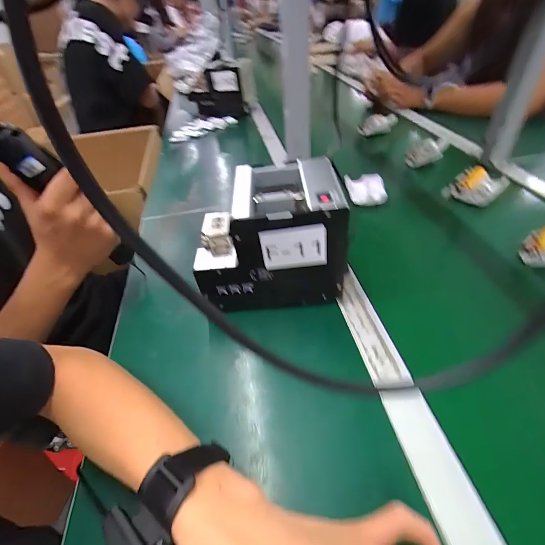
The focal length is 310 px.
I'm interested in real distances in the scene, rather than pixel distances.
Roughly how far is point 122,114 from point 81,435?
1.324 m

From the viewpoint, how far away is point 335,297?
405mm

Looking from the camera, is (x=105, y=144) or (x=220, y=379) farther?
(x=105, y=144)

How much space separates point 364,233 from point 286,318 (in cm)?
39.3

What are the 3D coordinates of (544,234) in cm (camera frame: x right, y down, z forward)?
(38.1, -5.3, 43.1)

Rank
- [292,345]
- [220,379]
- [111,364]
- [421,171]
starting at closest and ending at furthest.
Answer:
[111,364]
[220,379]
[292,345]
[421,171]

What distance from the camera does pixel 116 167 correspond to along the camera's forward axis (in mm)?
963

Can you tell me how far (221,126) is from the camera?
0.973 meters

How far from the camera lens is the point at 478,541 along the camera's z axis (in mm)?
232

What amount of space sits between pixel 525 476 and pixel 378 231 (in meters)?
0.487

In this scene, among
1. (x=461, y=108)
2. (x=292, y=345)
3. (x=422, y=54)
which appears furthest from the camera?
(x=422, y=54)

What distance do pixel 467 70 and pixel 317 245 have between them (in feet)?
5.153

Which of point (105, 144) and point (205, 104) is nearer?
point (105, 144)

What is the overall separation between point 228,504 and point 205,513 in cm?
1.5

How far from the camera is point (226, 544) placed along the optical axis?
18.1cm

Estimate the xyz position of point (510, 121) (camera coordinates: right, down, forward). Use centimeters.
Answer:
(46.2, -29.4, 60.0)

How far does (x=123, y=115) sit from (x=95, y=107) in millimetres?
122

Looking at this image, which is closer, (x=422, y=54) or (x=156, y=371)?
(x=156, y=371)

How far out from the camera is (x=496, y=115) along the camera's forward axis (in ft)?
1.930

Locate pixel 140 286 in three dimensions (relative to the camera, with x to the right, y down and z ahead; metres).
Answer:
(-0.197, 0.021, 0.459)

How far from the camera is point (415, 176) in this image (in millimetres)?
709

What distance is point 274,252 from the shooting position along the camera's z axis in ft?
1.149

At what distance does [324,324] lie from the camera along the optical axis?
1.278ft
